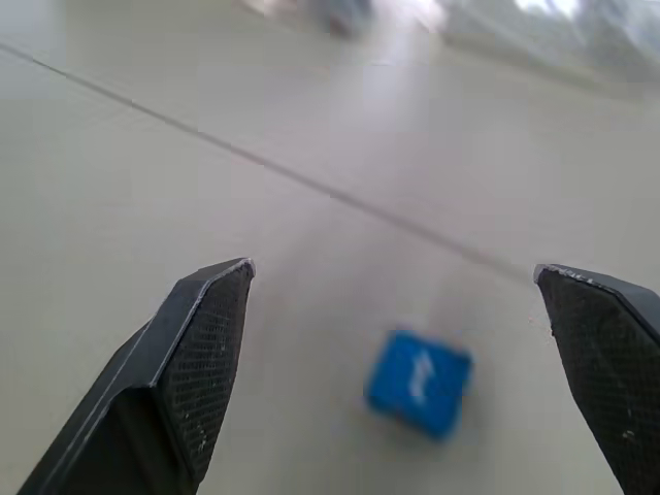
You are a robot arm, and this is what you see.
Input: Would the spot at pixel <600, 66> be more than 50 cm from the camera in this shot?
1: No 2: Yes
Output: 1
Input: From this vantage point, how far off is the spot at pixel <432, 351>?
1: 14.5 cm 2: 8.6 cm 3: 24.6 cm 4: 41.7 cm
Output: 1
Input: For this image, determine the depth of the spot at pixel <633, 25>.
1: 29.0 cm 2: 55.5 cm
Output: 1
Input: How far is the spot at pixel <433, 26> to the spot at pixel <633, 25>?
1: 14.6 cm 2: 2.5 cm 3: 4.5 cm 4: 8.1 cm
Output: 1
